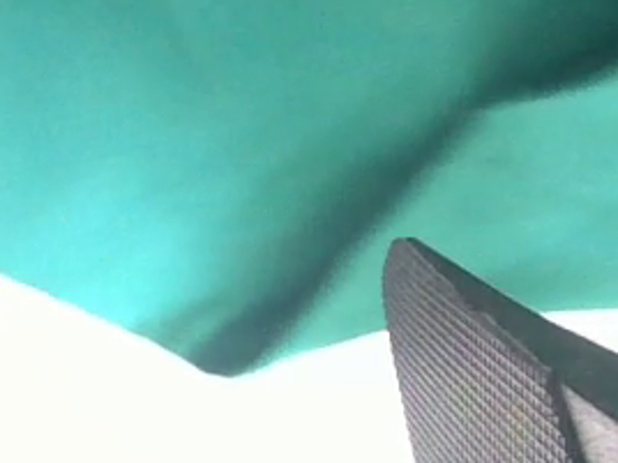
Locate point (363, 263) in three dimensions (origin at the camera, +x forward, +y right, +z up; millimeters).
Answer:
(237, 13, -8)

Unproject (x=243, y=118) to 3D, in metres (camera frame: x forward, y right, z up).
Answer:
(0.201, -0.015, 0.025)

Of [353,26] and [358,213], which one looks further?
[358,213]

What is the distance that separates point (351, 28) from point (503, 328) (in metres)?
0.101

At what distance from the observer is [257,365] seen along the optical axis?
0.834 ft

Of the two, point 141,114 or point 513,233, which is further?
point 513,233

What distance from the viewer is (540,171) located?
0.707ft

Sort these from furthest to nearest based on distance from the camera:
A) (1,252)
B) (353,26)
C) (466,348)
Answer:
(1,252), (353,26), (466,348)

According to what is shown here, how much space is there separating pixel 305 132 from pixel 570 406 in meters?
0.129

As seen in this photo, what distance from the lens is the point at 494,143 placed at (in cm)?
21.4

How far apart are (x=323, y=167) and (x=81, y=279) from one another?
0.067 meters

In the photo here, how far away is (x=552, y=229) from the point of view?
0.228 m

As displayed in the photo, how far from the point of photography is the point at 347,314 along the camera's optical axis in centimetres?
24.8

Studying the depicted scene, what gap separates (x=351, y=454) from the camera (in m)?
0.295

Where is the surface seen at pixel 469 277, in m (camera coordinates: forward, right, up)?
(0.127, 0.021, -0.006)

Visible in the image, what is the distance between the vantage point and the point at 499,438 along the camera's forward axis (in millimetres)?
103

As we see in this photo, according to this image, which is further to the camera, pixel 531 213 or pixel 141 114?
pixel 531 213

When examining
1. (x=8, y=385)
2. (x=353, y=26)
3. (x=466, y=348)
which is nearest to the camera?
(x=466, y=348)

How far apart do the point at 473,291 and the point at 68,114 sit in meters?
0.107

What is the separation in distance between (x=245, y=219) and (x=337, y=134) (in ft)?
0.103

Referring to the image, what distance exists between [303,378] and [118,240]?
0.077 meters

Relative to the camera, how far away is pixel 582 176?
0.213 metres

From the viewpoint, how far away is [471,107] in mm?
212
